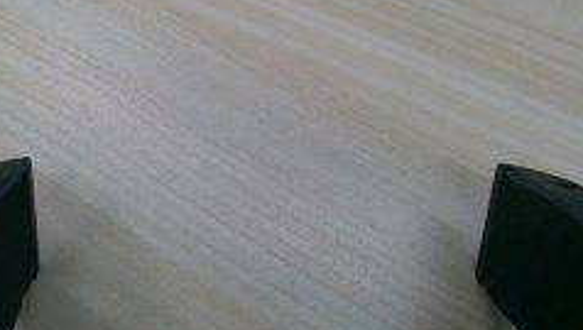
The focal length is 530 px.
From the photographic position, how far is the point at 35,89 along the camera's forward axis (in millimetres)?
113

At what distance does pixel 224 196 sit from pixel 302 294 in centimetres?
2.4

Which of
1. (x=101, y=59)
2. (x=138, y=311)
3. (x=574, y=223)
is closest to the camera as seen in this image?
(x=574, y=223)

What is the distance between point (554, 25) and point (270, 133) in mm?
78

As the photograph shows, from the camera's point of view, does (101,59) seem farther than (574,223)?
Yes

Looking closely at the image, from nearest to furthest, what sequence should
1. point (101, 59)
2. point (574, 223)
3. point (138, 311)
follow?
1. point (574, 223)
2. point (138, 311)
3. point (101, 59)

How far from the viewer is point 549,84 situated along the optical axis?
0.13 metres

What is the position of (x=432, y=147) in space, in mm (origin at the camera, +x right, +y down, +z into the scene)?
(30, -4, 121)

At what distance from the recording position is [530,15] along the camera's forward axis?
0.466 ft

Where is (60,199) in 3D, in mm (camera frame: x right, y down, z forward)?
(-47, 7, 103)

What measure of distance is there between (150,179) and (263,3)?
55 millimetres

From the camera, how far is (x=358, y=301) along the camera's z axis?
0.10 meters

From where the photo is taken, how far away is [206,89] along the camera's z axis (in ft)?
0.39

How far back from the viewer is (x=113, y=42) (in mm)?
121

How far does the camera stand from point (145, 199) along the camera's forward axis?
0.346ft

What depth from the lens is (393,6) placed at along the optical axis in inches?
5.43

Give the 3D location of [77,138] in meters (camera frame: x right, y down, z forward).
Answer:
(-0.046, -0.006, 0.109)

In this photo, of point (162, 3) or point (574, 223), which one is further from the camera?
point (162, 3)

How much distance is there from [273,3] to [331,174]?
0.05 m

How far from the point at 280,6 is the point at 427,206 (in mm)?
60

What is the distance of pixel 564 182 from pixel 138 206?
2.86 inches

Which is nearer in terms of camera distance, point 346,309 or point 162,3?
point 346,309

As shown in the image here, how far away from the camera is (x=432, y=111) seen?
0.12 meters
